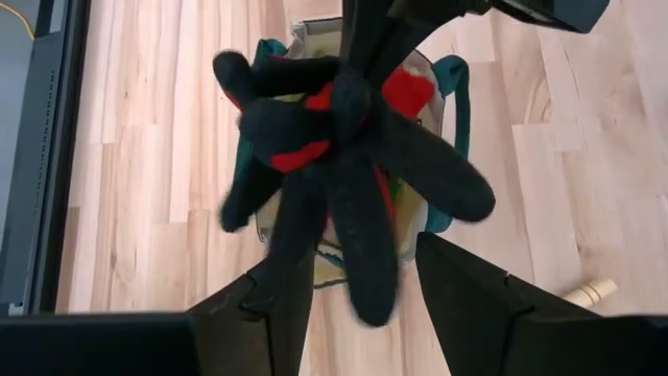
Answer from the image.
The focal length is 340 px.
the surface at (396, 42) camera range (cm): 16.3
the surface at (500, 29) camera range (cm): 39.5
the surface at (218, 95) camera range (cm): 41.4
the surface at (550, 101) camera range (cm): 37.2
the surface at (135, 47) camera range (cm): 44.1
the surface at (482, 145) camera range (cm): 37.0
